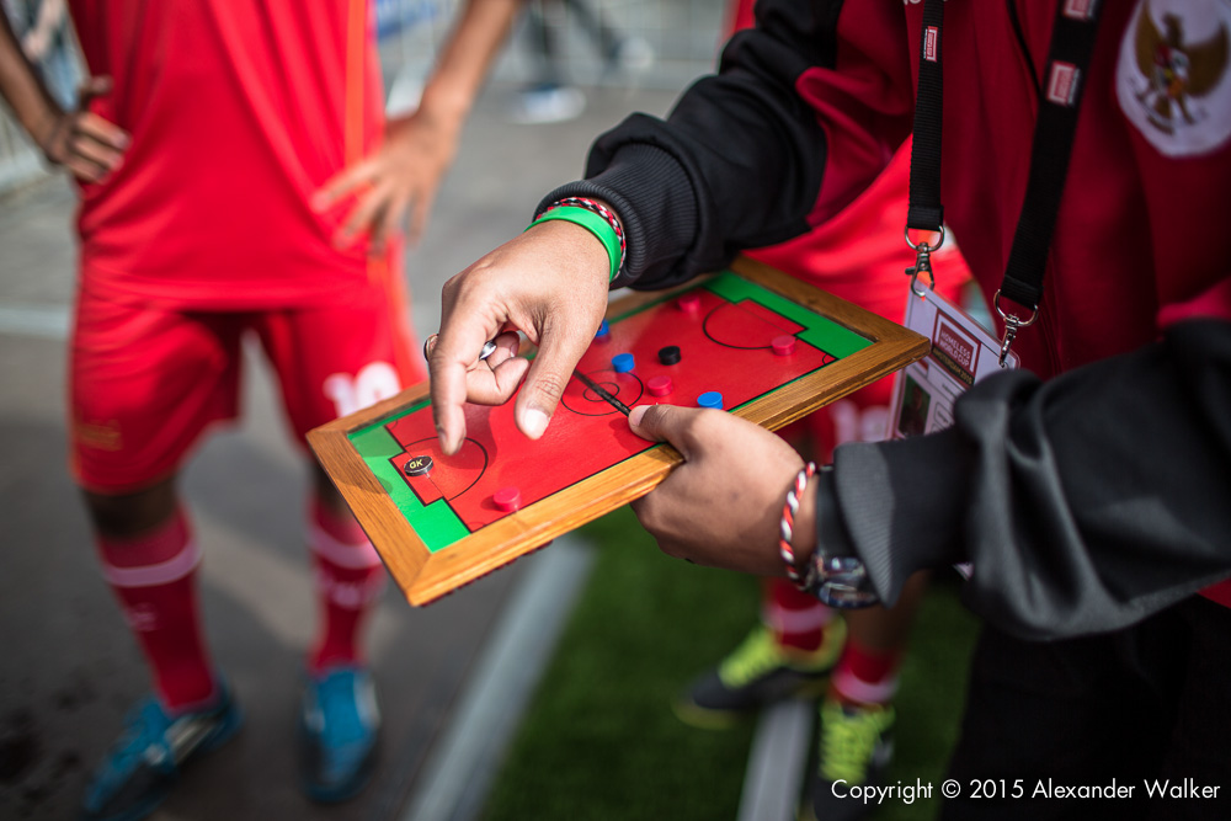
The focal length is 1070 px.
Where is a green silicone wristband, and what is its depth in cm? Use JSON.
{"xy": [590, 227], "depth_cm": 75.9}
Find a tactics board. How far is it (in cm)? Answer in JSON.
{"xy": [589, 431], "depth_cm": 74.6}
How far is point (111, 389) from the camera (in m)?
1.091
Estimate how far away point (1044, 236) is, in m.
0.660
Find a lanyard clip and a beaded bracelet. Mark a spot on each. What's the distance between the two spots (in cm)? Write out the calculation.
Lanyard clip: pixel (1012, 326), depth: about 71.7 cm
Beaded bracelet: pixel (790, 522), depth: about 64.0 cm
Offset in the image plane: about 20.3 cm
Depth offset = 71.7 - 64.0 = 7.7 cm
Distance = sqrt(offset in the image plane^2 + depth offset^2) = sqrt(20.3^2 + 7.7^2) = 21.7 cm
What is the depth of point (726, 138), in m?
0.823
